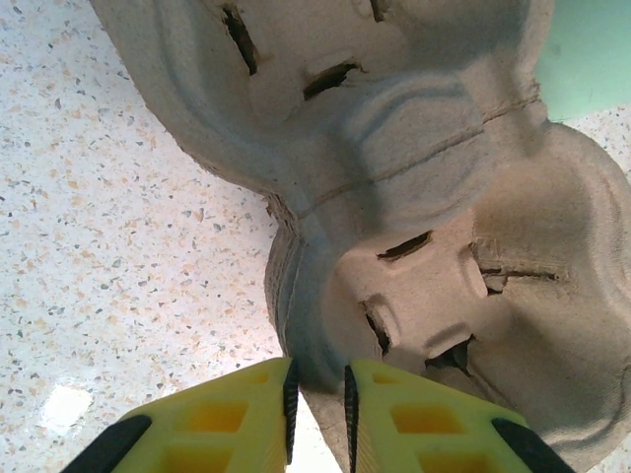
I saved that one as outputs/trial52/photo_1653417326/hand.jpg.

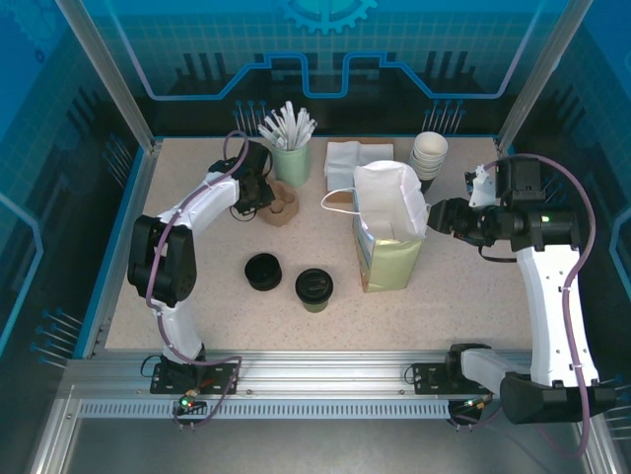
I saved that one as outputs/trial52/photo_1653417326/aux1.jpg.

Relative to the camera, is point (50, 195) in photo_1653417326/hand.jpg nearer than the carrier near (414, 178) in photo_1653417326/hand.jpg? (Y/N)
N
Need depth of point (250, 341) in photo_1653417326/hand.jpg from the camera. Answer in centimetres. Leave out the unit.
18.3
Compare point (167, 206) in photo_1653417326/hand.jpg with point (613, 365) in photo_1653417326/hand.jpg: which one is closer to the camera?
point (613, 365) in photo_1653417326/hand.jpg
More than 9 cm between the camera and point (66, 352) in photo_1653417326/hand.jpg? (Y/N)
Y
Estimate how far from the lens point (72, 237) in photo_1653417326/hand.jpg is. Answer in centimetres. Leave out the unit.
16.6
